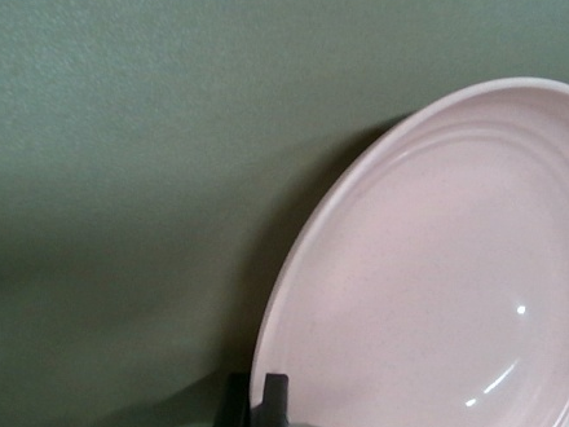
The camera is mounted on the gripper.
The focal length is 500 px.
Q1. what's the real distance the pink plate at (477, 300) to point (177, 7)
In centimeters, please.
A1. They're about 14.8 cm apart.

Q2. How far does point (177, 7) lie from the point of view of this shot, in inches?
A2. Around 5.6 in.

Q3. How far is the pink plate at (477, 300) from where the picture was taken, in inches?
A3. Depth: 7.5 in.

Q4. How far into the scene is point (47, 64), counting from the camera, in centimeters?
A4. The depth is 13.1 cm.

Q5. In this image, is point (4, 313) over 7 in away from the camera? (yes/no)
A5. no

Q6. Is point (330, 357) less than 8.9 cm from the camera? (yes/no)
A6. no

